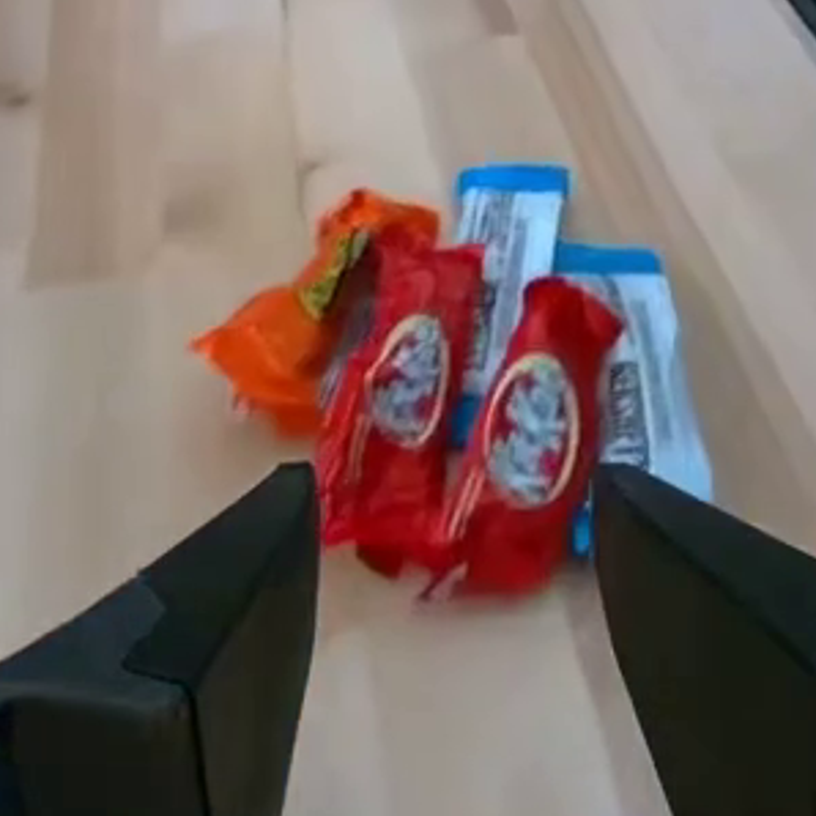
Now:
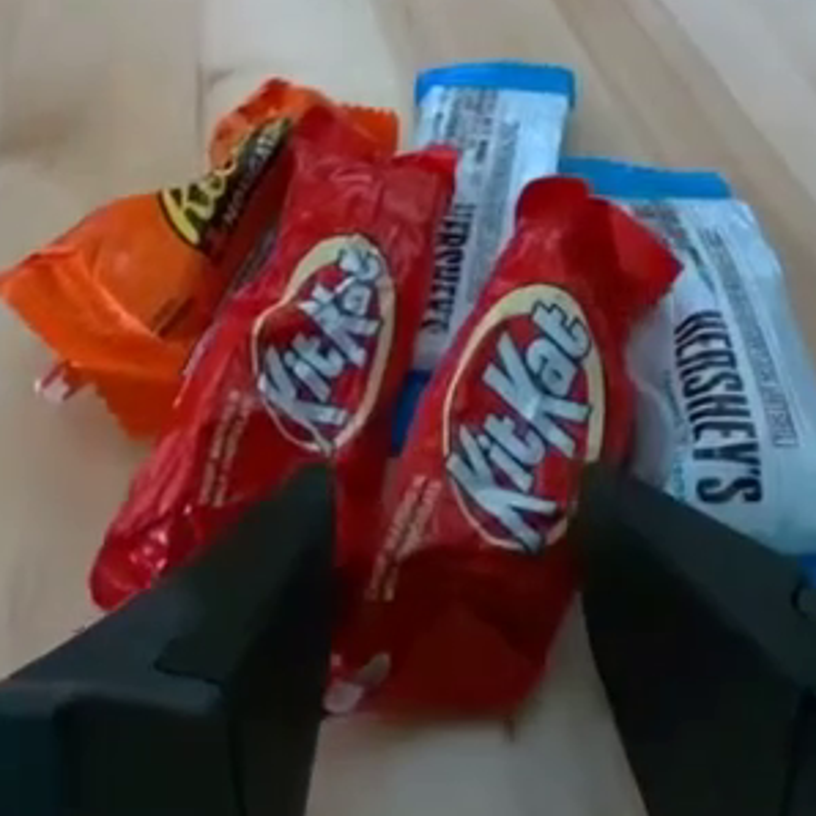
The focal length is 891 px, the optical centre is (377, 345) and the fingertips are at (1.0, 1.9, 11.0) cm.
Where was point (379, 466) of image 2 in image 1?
[443, 455]
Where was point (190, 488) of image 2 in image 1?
[340, 471]
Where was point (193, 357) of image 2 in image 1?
[329, 393]
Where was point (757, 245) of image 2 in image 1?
[667, 311]
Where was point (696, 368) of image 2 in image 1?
[618, 398]
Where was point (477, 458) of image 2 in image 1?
[505, 456]
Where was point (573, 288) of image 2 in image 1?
[556, 353]
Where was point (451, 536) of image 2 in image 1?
[492, 502]
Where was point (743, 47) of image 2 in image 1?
[683, 137]
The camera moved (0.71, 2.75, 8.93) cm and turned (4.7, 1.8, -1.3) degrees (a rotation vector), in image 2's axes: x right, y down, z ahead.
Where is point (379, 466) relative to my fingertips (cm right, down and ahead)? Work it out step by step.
Match in image 1: (443, 455)
Lens distortion: small
With the camera's turn undone = (443, 455) rotated by (-4.7, -1.8, 1.3) degrees = (412, 531)
Shift in y = 531 − 466 = 65 px
Pixels from centre = 531 − 345 = 186 px
Depth = (focal length × move down − pixels from centre × move ahead) ÷ shift = (891 × 2.75 − 186 × 8.93) ÷ 65 = (2450.25 − 1660.98) ÷ 65 = 789.27 ÷ 65 = 12.1 cm
Right of the camera = (x − centre x) × depth ÷ focal length = (379 − 377) × 12.1 ÷ 891 = 0.0 cm
Down from the camera = (y − centre y) × depth ÷ focal length = (466 − 345) × 12.1 ÷ 891 = 1.6 cm
Offset = (right, down, depth) − fingertips = (0.0, 1.6, 12.1) − (1.0, 1.9, 11.0) = (-1.0, -0.3, 1.1) cm
If I closed now, would that point be between the fingertips? maybe
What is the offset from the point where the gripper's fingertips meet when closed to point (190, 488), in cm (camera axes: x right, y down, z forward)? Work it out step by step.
Match in image 1: (340, 471)
Lens distortion: small
With the camera's turn undone = (340, 471) rotated by (-4.7, -1.8, 1.3) degrees = (307, 546)
Shift in x = 307 − 190 = 117 px
Pixels from centre = 307 − 377 = -70 px
Depth = (focal length × move right − pixels from centre × move ahead) ÷ shift = (891 × 0.71 − (-70) × 8.93) ÷ 117 = (632.61 − (-625.1)) ÷ 117 = 1257.71 ÷ 117 = 10.7 cm
Right of the camera = (x − centre x) × depth ÷ focal length = (190 − 377) × 10.7 ÷ 891 = -2.2 cm
Down from the camera = (y − centre y) × depth ÷ focal length = (488 − 345) × 10.7 ÷ 891 = 1.7 cm
Offset = (right, down, depth) − fingertips = (-2.2, 1.7, 10.7) − (1.0, 1.9, 11.0) = (-3.2, -0.2, -0.3) cm
If I closed now, would that point be between the fingertips? maybe
